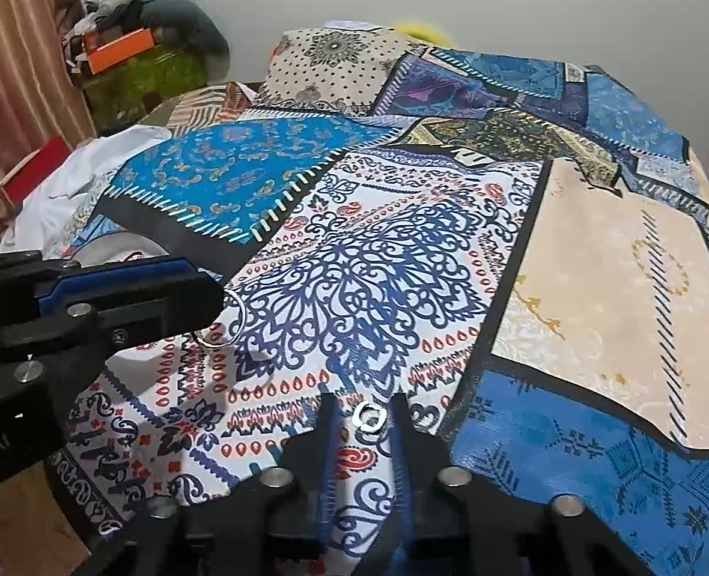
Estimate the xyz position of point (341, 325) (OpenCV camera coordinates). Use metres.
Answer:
(-0.005, 0.015, 0.147)

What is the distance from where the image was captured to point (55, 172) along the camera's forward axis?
0.673 metres

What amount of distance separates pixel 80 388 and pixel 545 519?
0.105 metres

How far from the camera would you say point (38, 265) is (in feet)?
0.328

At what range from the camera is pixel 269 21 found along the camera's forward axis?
1282mm

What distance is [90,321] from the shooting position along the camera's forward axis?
7.4 centimetres

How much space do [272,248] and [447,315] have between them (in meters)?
0.140

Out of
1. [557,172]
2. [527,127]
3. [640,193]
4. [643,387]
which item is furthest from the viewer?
[527,127]

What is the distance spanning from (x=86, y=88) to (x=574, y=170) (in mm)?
1886

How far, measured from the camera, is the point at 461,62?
58.4cm

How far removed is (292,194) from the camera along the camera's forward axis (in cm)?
27.3

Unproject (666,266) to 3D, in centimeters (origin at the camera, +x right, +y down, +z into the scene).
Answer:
(22.4, -2.1, 19.7)

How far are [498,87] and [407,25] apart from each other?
2.893ft

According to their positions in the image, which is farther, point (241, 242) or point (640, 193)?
point (640, 193)

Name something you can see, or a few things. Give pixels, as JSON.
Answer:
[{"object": "small silver ring", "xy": [369, 417]}]

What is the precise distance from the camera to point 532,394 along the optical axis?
0.120m

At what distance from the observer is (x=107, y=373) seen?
0.439ft

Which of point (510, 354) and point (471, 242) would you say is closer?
point (510, 354)
